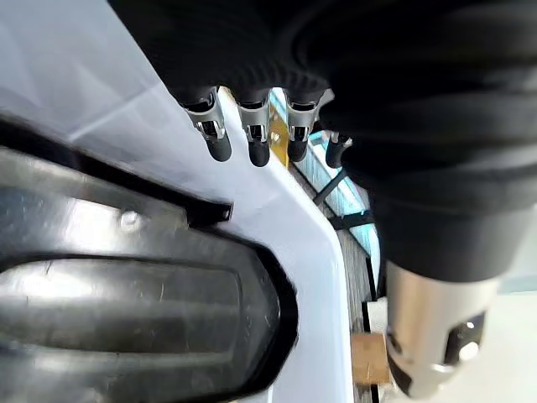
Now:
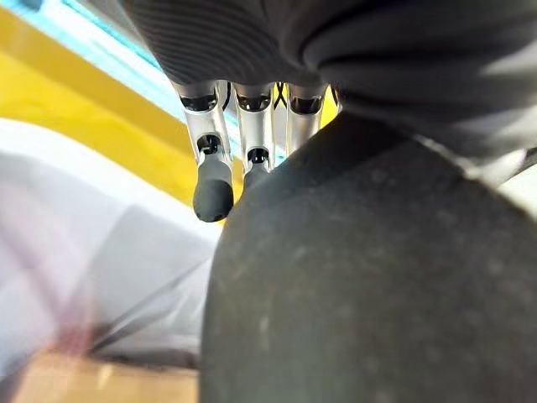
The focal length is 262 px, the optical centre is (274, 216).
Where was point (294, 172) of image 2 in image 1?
moved
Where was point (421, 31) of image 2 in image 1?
on the gripper
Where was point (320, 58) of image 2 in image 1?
on the gripper
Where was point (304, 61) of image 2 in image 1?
on the gripper
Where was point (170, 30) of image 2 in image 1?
on the gripper
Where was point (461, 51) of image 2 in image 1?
on the gripper
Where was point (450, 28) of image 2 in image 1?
on the gripper
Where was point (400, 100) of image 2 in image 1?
on the gripper
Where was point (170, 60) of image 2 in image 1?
on the gripper
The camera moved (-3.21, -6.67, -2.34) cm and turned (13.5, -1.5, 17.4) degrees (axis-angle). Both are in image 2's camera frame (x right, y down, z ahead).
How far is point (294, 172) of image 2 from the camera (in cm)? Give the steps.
In image 1: it moved, so can't triangulate
Depth by eye ≈ 8.1 cm
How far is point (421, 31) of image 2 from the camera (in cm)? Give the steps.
In image 1: it moves with the camera, so can't triangulate
Depth by eye ≈ 4.2 cm
